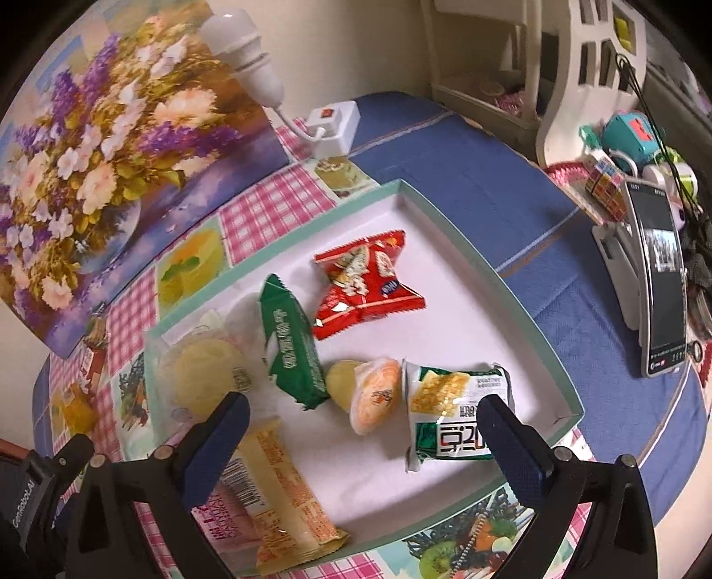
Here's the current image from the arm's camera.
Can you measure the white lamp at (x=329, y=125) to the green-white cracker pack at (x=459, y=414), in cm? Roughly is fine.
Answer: 32 cm
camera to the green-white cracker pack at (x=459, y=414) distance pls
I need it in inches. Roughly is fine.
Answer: 5 in
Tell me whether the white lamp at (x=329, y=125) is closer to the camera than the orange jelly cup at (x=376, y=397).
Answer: Nope
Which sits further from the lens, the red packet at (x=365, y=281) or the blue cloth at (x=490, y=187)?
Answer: The blue cloth
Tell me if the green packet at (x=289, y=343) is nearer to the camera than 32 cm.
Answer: Yep
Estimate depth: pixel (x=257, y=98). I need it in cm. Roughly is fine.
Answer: 17 cm
